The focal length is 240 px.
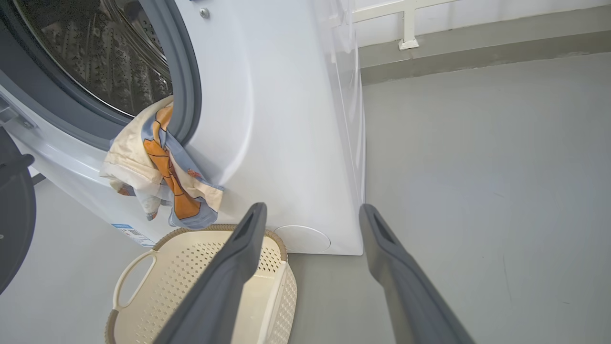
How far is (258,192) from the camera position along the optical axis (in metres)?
0.342

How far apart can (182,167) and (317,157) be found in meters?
0.190

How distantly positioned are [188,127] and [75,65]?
0.364 meters

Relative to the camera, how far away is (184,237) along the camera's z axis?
1.501 feet

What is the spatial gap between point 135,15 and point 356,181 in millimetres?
643

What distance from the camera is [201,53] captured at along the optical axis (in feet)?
0.738

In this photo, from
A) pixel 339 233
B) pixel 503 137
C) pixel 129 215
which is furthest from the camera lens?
pixel 503 137

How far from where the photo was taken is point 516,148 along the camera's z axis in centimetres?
51.3

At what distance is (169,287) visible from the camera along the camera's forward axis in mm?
451

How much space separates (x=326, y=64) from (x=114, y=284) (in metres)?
0.737

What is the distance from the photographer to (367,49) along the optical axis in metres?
0.937

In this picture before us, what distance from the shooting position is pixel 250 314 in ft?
1.303

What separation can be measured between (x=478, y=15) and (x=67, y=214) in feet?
5.670

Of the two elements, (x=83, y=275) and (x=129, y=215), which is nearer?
(x=129, y=215)

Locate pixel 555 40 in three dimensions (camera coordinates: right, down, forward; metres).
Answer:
(0.766, -0.402, 0.661)

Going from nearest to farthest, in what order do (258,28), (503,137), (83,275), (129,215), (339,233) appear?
(258,28) → (339,233) → (129,215) → (503,137) → (83,275)

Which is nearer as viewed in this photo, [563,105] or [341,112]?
[341,112]

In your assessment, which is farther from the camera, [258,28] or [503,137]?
[503,137]

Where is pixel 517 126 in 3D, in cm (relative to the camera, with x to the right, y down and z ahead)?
(51.8, -11.0, 55.2)

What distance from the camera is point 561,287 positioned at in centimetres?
32.5

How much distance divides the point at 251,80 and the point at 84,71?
473mm

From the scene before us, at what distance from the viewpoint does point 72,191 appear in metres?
0.449

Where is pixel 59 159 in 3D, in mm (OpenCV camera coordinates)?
(-428, -22, 387)
